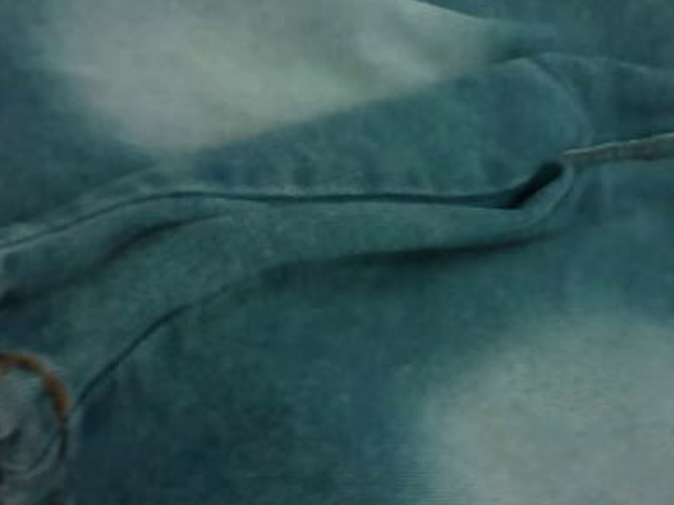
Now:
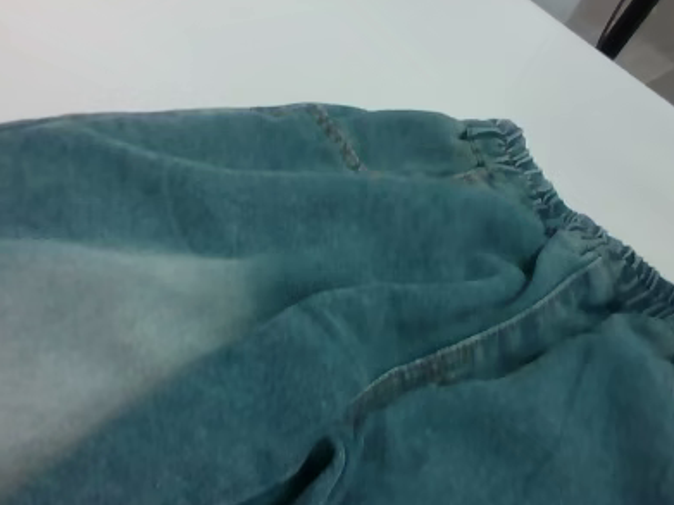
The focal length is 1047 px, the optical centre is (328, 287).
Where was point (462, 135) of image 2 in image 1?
out of view
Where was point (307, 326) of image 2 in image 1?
[538, 72]
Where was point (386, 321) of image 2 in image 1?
[608, 92]
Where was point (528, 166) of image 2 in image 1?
out of view
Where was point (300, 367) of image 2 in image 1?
[529, 103]
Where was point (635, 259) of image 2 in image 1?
out of view
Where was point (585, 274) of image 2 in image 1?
out of view
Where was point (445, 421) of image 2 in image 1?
[653, 191]
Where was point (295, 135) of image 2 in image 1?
out of view
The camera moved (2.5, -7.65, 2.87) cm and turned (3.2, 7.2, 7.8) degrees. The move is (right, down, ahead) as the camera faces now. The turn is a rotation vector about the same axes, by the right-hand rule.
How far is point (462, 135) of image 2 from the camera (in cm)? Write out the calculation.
Same point in image 1: out of view, so can't triangulate
Depth ≈ 53.6 cm
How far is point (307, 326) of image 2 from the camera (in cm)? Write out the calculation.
Same point in image 1: (538, 72)
Lens distortion: small
Corrected for the turn = (538, 72) rotated by (-3.2, -7.2, -7.8) degrees = (377, 118)
Disparity in y = 118 - 326 = -208 px
Pixels from centre = 118 - 287 = -169 px
Depth = (focal length × move down - pixels from centre × move ahead) / disparity = (1047 × (-7.65) - (-169) × 2.87) / (-208) = (-8009.55 - (-485.03)) / (-208) = -7524.52 / (-208) = 36.2 cm
